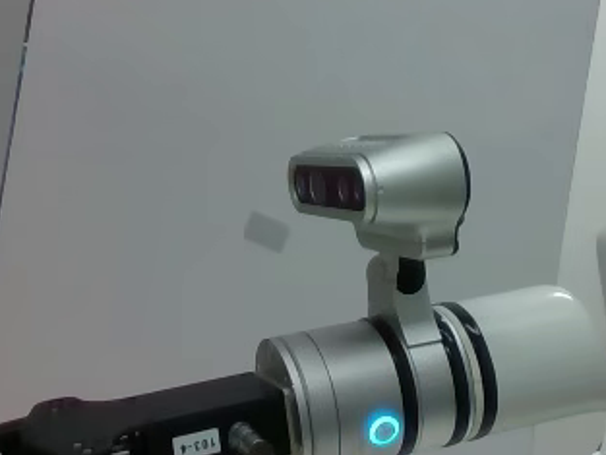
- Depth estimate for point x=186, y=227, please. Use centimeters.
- 83.6 centimeters
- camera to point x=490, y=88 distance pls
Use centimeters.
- 80.7 centimeters
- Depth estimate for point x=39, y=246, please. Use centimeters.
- 85.1 centimeters
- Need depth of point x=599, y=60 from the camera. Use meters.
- 2.788 meters
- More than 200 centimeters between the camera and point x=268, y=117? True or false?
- false
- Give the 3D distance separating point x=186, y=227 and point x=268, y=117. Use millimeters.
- 97 millimeters
